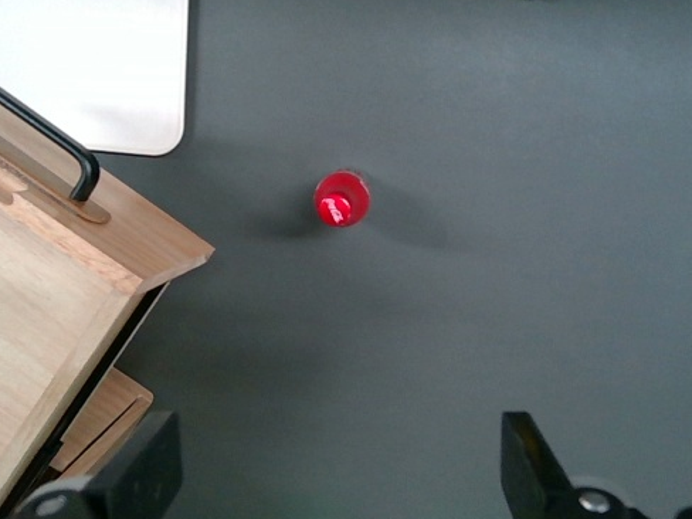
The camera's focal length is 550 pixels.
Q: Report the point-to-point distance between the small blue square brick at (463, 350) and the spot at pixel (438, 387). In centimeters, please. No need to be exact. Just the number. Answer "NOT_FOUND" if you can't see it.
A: NOT_FOUND
